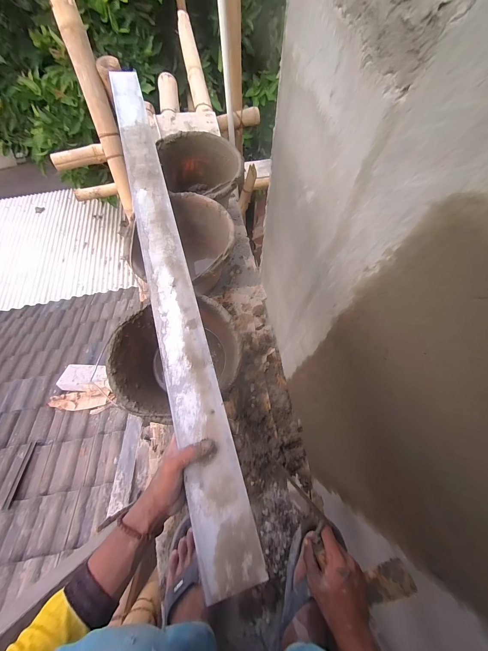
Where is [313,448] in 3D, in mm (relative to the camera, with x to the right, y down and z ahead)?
(394, 701, 1419)

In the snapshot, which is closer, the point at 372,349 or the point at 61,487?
the point at 372,349

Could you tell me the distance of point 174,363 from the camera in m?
0.390

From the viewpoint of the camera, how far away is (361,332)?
28.35 inches

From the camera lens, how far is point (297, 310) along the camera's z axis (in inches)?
53.29

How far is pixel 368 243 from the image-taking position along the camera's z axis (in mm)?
624

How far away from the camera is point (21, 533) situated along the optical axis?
1.456m

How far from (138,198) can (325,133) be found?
58.8cm

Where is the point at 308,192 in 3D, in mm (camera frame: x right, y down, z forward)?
(239, -494, 929)

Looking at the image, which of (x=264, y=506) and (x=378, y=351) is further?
(x=378, y=351)

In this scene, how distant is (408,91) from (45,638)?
35.81 inches

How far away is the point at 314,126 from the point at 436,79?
1.599 feet

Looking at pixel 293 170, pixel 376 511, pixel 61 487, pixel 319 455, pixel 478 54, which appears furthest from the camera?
pixel 61 487

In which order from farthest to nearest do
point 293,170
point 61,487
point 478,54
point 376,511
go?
point 61,487 > point 293,170 > point 376,511 > point 478,54

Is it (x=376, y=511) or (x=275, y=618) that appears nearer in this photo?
(x=275, y=618)

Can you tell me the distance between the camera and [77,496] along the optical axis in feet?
5.132

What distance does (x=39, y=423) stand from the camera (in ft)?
6.250

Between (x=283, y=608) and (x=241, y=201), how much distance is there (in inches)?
60.48

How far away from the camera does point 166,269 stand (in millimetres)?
460

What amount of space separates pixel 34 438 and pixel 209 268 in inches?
85.69

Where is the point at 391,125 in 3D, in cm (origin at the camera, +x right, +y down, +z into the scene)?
(28.5, -38.5, 48.1)

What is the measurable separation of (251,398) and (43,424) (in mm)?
2121

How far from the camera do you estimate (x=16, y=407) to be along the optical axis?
202.5 centimetres
